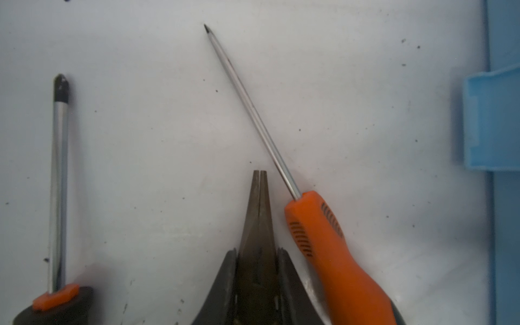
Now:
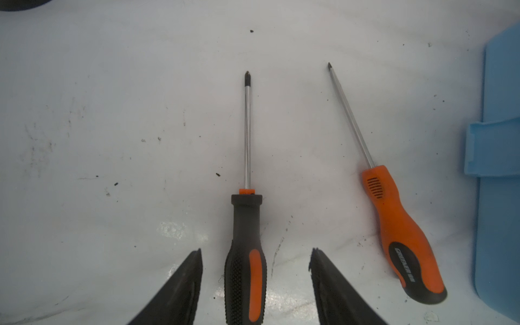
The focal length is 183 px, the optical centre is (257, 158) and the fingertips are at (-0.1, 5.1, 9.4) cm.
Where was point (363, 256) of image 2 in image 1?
out of view
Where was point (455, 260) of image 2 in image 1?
[464, 308]
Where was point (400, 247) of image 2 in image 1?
out of view
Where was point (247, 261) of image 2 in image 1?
out of view
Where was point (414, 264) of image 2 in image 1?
out of view
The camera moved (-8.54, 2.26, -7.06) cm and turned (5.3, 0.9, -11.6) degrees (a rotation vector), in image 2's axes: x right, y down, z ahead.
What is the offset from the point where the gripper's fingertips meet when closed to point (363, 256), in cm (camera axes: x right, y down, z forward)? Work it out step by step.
Same point in image 1: out of view, so can't triangulate
Depth ≈ 15.8 cm
Right of the camera ≈ 9.2 cm
Down from the camera ≈ 8.0 cm
From the fingertips = (right, down, depth) − fingertips = (9.2, 8.0, 15.8) − (-0.1, 5.1, 9.4) = (9.3, 2.9, 6.4) cm
If I closed now, would that point be between the fingertips? no
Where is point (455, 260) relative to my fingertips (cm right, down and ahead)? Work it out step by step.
Same point in image 1: (464, 308)
Lens distortion: small
Corrected for the turn = (464, 308) rotated by (-5.3, -0.9, 11.6) degrees = (439, 379)
Disparity in y = 379 − 260 = 119 px
Pixels from centre = 379 − 158 = 221 px
Depth = (focal length × move down − pixels from centre × move ahead) ÷ disparity = (183 × 2.26 − 221 × (-7.06)) ÷ 119 = (413.58 − (-1560.26)) ÷ 119 = 1973.84 ÷ 119 = 16.6 cm
Right of the camera ≈ 18.0 cm
Down from the camera ≈ 8.7 cm
From the fingertips = (right, down, depth) − fingertips = (18.0, 8.7, 16.6) − (-0.1, 5.1, 9.4) = (18.1, 3.6, 7.2) cm
If I closed now, would that point be between the fingertips? no
